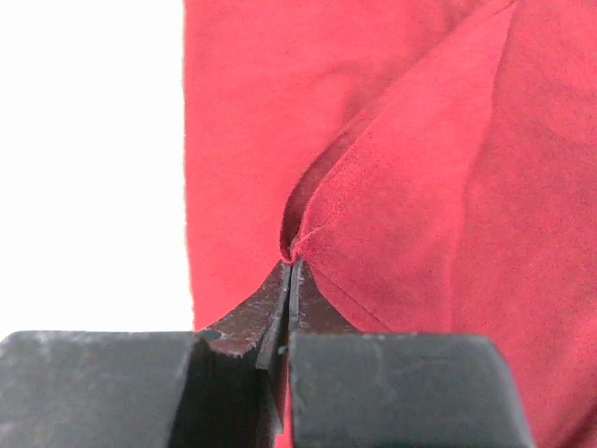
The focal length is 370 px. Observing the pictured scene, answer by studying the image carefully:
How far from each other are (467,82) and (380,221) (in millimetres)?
79

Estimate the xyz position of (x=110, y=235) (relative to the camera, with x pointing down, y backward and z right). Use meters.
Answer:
(0.008, -0.206, -0.110)

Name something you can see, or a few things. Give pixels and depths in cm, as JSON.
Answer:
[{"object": "cloth", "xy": [410, 187], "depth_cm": 18.7}]

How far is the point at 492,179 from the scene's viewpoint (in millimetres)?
194

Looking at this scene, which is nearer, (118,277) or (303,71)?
(303,71)

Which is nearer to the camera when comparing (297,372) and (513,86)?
(297,372)

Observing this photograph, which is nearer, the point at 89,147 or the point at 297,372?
the point at 297,372

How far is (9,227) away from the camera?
0.20 metres

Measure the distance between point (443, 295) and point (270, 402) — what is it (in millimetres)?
171

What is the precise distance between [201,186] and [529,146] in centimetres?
17.0

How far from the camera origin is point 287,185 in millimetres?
182

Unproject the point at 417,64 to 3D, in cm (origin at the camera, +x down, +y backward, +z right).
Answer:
(-7.4, -17.1, 5.2)

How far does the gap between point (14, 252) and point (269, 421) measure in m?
0.21

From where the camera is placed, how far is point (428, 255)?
201mm

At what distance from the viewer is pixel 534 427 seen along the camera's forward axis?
0.24m

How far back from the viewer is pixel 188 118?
0.567 feet

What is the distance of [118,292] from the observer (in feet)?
0.71

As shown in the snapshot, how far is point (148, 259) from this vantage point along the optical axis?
210 mm
